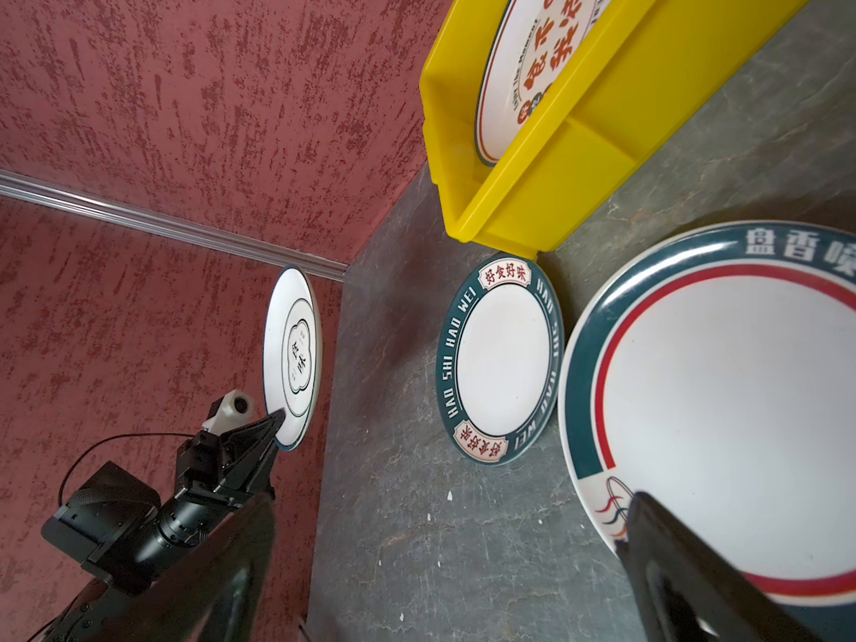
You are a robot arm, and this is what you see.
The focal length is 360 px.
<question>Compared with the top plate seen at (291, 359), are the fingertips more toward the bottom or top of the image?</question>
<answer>Bottom.</answer>
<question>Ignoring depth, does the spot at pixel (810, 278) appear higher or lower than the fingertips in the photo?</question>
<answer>Higher.</answer>
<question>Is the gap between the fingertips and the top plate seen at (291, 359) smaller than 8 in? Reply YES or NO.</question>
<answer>NO.</answer>
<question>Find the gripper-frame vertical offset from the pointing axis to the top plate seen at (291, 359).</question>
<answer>5.5 in down.</answer>
